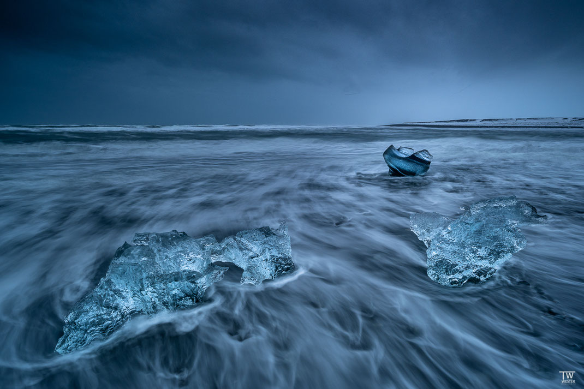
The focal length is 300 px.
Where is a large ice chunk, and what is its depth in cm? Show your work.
Pixel: (170, 277)
Edge pixels: (65, 317), (286, 233)
Size in the image = √((286 − 65)² + (317 − 233)²) = 236 px
Real size ≈ 95.0 cm
Depth = focal length × real size / size in the image = 300 × 95.0 / 236 = 120.8 cm
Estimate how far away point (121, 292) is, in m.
1.119
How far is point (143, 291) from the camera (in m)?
1.139
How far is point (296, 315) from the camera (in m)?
1.200
